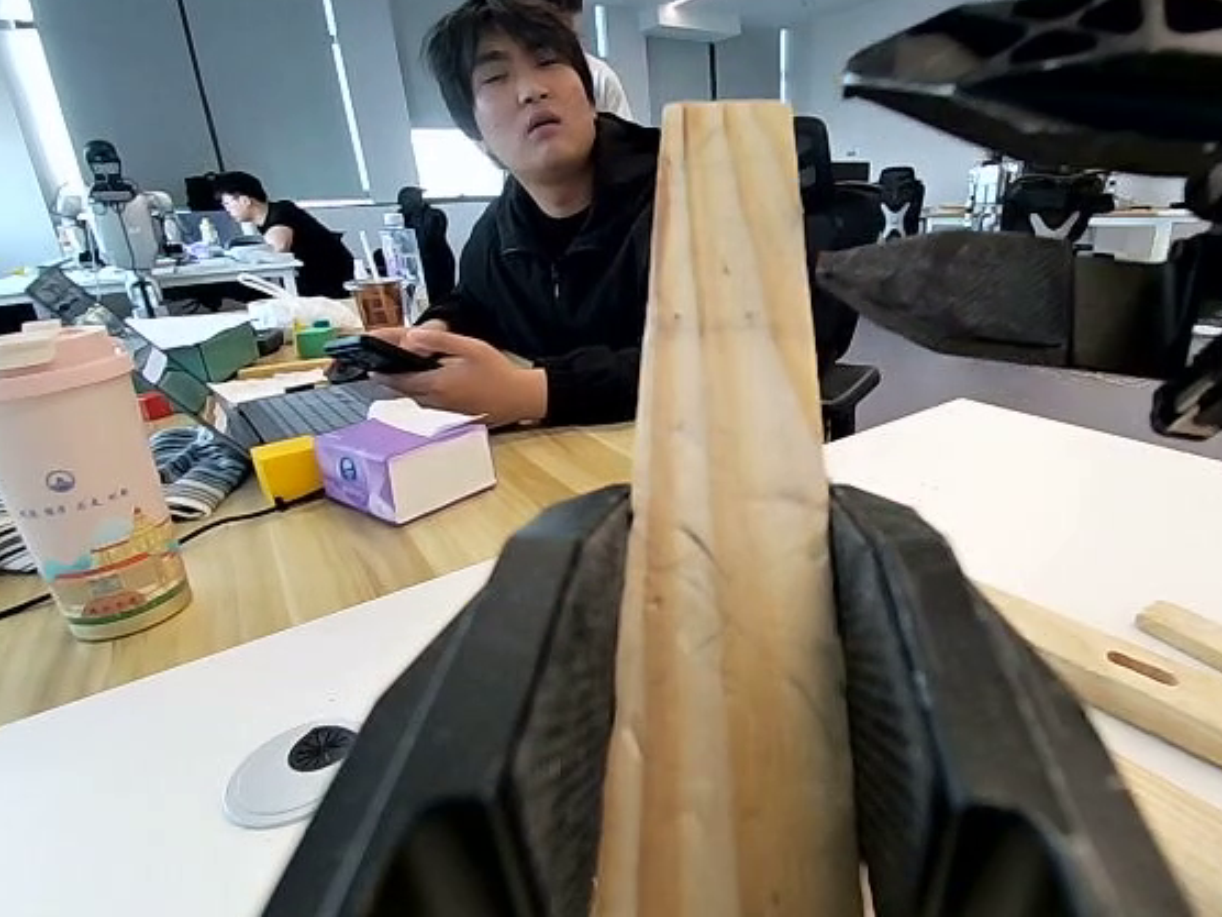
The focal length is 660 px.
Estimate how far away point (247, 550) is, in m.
0.511
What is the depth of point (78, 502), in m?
0.388
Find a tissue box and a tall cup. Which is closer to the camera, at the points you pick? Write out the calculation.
Tissue box: pixel (387, 471), depth ≈ 53.1 cm
Tall cup: pixel (69, 456), depth ≈ 38.1 cm
Comparison: 38.1 < 53.1
Answer: tall cup
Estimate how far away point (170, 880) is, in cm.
24.7
